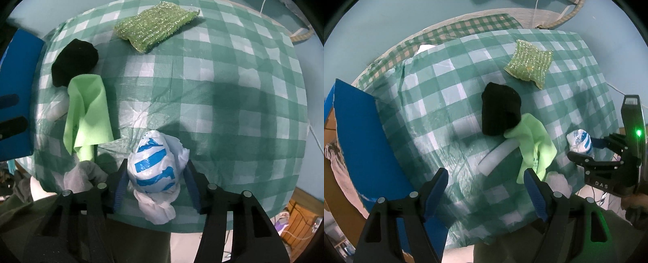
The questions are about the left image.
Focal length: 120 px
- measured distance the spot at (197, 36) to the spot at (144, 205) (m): 0.20
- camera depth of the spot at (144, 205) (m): 0.10
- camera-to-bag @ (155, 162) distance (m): 0.09
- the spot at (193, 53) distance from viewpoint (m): 0.12
